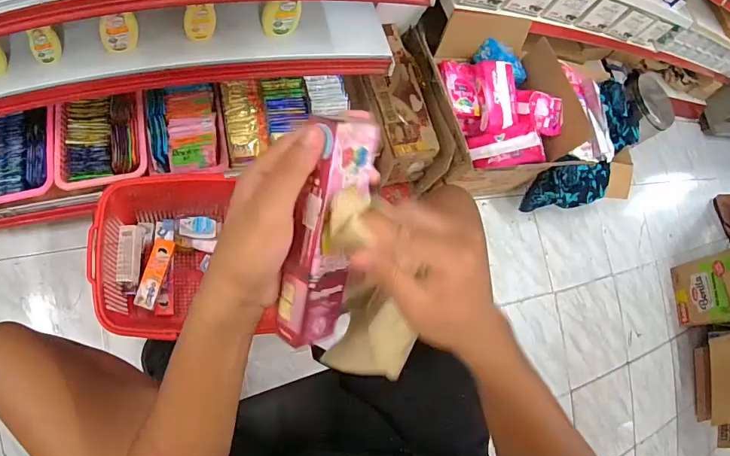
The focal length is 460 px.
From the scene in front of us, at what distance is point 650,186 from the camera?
1.705 metres

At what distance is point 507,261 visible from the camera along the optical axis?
1.283 meters

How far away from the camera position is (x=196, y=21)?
0.673 meters

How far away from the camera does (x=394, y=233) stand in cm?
28.2

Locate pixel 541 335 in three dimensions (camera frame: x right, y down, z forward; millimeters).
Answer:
(526, 306, 1261)

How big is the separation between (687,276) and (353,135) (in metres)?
1.973

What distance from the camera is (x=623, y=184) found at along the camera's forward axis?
4.263ft

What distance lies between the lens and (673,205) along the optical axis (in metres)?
1.732

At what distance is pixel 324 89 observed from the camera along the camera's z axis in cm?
105.7

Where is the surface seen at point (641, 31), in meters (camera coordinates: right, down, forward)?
(0.917, -0.624, 1.195)

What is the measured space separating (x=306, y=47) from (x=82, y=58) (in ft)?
1.315

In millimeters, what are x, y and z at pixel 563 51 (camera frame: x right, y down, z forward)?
(693, -588, 1386)

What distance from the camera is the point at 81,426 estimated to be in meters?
0.370

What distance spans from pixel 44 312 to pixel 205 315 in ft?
2.617

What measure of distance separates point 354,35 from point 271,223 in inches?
26.65

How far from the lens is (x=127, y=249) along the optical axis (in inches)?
32.92
